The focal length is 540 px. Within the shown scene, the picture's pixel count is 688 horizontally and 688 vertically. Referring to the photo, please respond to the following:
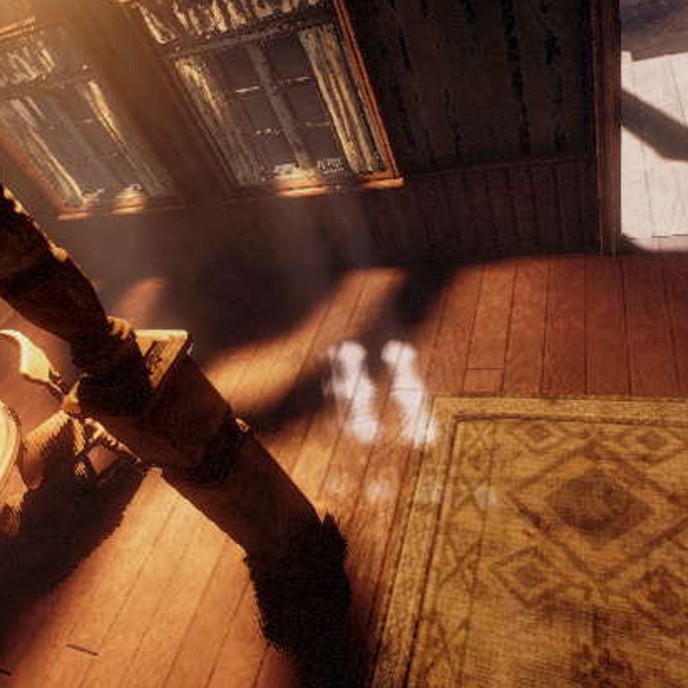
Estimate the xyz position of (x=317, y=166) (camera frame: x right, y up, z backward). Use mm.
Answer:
(-203, 1395, -4055)

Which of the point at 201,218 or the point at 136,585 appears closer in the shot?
the point at 136,585

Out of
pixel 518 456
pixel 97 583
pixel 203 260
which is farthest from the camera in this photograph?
pixel 203 260

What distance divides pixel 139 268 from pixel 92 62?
235 cm

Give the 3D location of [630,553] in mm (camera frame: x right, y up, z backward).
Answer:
(1339, -958, -2543)

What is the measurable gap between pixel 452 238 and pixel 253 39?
6.64ft

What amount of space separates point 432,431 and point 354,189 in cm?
185

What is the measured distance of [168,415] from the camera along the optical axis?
204cm

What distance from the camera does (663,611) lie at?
2.37m

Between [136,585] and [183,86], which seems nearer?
[136,585]

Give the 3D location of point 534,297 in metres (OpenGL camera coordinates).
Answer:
(1.38, 0.35, -3.74)

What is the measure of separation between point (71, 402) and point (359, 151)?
8.45ft

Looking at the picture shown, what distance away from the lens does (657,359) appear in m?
3.11

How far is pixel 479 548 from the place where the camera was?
281 centimetres

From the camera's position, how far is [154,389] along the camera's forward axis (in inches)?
75.7

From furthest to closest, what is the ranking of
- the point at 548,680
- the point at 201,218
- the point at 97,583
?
the point at 201,218, the point at 97,583, the point at 548,680

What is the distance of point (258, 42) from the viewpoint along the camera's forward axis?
3.37m

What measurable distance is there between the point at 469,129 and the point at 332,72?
983mm

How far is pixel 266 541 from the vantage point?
2712mm

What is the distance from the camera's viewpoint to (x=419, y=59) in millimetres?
3114

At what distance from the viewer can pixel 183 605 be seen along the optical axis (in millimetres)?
3241

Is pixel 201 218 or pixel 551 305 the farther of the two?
pixel 201 218

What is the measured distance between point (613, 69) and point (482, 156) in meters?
0.98
